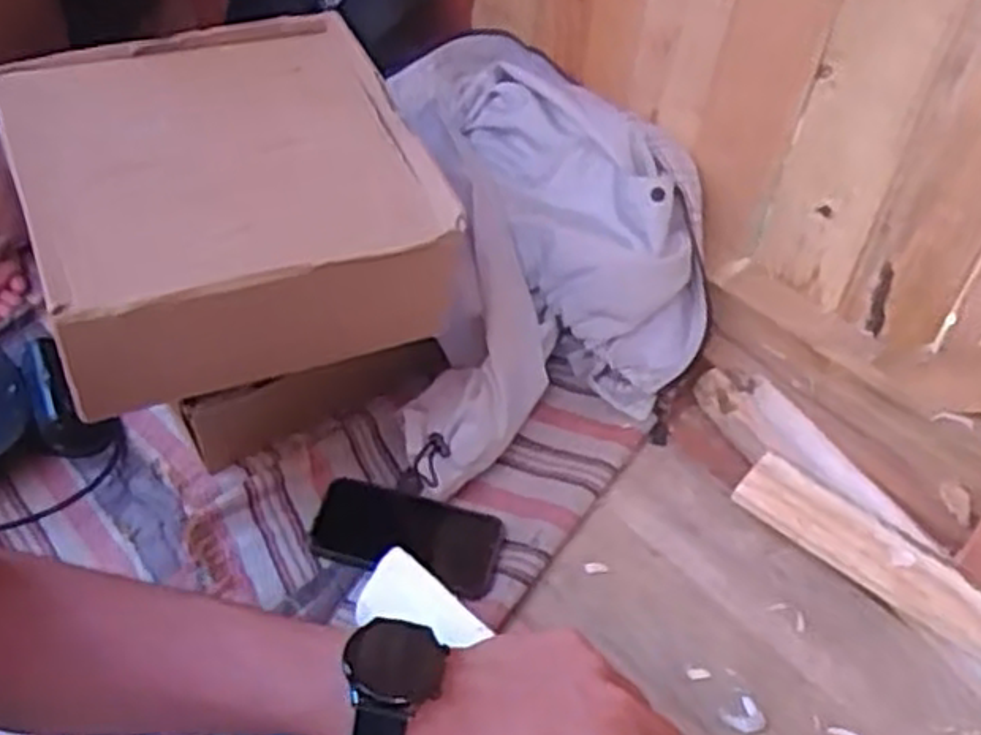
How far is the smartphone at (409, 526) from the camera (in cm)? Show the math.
Opposite edges: (317, 511), (498, 563)
Actual size across the view ≈ 15.2 cm
Apparent size = √((498 - 317)² + (563 - 511)²) = 188 px
Focal length ≈ 1020 px
Distance from the camera = focal length × actual size / apparent size = 1020 × 15.2 / 188 = 82.5 cm
